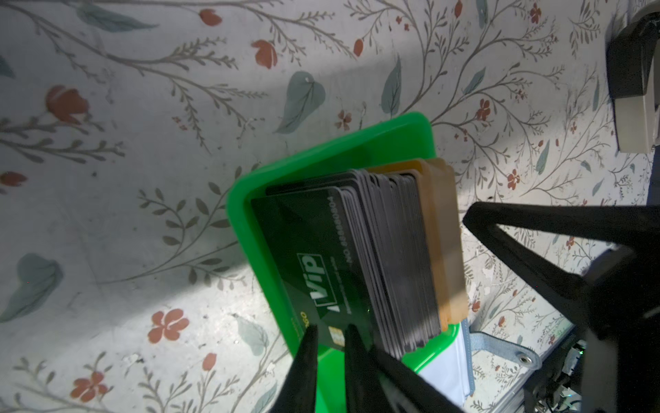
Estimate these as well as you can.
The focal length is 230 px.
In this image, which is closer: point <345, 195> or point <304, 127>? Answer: point <345, 195>
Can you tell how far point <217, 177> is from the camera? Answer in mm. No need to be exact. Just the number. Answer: 110
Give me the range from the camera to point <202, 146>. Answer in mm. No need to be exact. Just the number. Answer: 105
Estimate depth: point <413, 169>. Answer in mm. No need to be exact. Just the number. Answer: 101
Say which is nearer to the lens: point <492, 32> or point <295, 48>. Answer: point <295, 48>
